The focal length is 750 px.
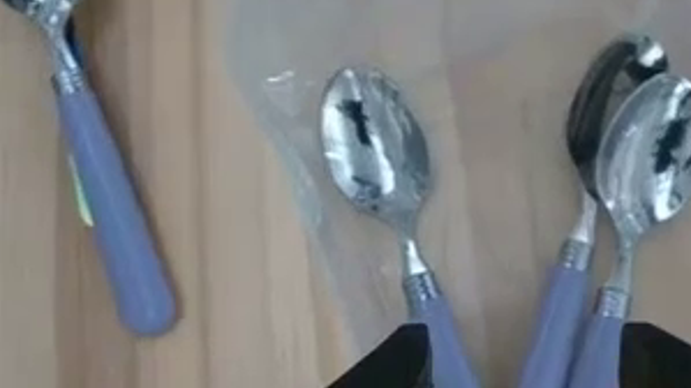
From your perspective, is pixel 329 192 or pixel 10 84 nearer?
pixel 329 192

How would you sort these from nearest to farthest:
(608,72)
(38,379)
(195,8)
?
(608,72), (38,379), (195,8)

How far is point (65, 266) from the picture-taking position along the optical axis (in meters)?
0.274

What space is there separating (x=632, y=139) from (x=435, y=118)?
0.070 metres

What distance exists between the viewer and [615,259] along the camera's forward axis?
0.241 metres

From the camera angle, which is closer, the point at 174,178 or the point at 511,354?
the point at 511,354

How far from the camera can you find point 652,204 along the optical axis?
233 mm

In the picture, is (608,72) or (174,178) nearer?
(608,72)

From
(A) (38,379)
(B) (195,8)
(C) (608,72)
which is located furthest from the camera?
(B) (195,8)

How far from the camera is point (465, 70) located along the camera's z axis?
0.884 ft

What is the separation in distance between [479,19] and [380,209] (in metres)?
0.082

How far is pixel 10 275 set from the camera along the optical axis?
0.276 metres

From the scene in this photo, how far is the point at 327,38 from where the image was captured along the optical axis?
0.280 meters

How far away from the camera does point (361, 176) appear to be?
247mm

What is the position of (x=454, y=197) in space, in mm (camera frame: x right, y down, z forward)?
(39, 1, 259)

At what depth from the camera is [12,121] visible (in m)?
0.289

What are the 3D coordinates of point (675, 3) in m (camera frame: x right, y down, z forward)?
(0.123, -0.071, 0.264)

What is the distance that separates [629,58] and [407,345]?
7.03 inches

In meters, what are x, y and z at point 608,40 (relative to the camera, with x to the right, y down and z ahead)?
(0.097, -0.057, 0.264)

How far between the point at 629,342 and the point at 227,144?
19.9cm

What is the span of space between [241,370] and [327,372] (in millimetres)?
29

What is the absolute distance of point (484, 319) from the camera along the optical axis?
24.8cm

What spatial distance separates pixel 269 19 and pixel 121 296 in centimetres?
11.1
